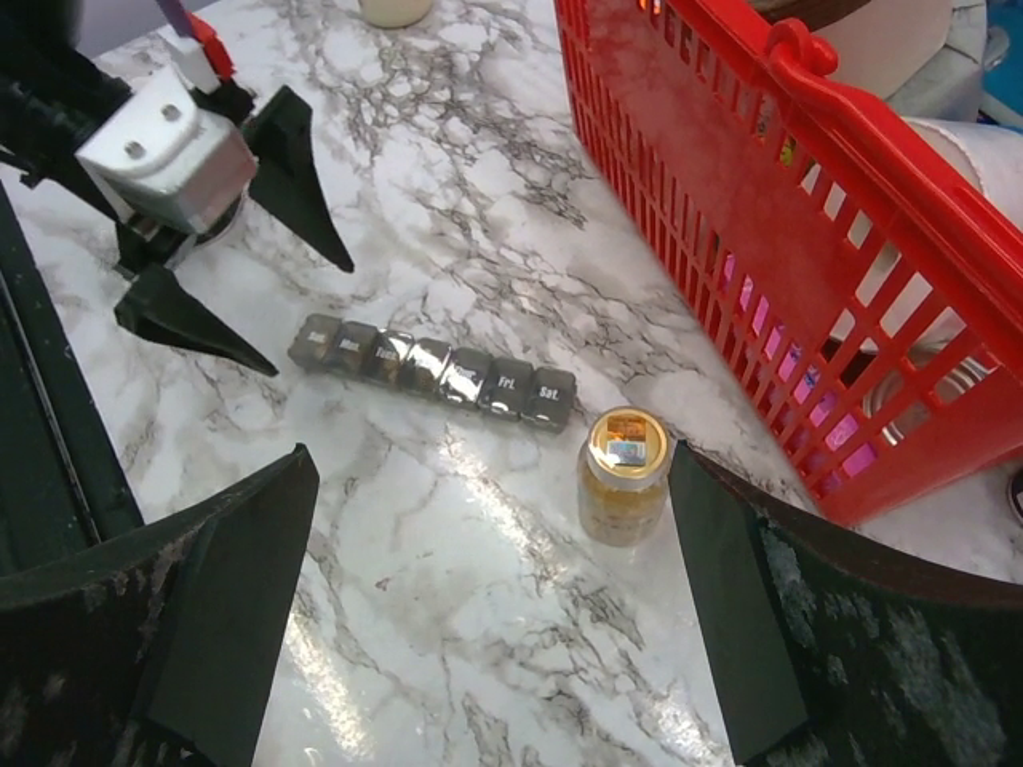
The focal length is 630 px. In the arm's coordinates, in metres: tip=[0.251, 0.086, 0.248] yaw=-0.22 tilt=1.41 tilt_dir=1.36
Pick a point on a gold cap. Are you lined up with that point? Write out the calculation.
Gold cap: pixel (627, 448)
Spot straight below the gripper: (536, 637)
Error right in the picture ≈ 0.049 m
Error up in the picture ≈ 0.068 m
Picture right, in the arm's axes = (cos(yaw), sin(yaw)) = (cos(-0.22), sin(-0.22)) = (0.976, -0.218)
Picture up, in the arm's axes = (-sin(yaw), cos(yaw)) = (0.218, 0.976)
Move = error right × picture right + error up × picture up = 0.049 × (0.976, -0.218) + 0.068 × (0.218, 0.976) = (0.063, 0.056) m
Goal = tip + move = (0.251, 0.086) + (0.063, 0.056) = (0.314, 0.142) m
Length of the move = √(0.063² + 0.056²) = 0.084 m
Lined up (within 0.02 m)? 0.084 ≥ 0.02, so no
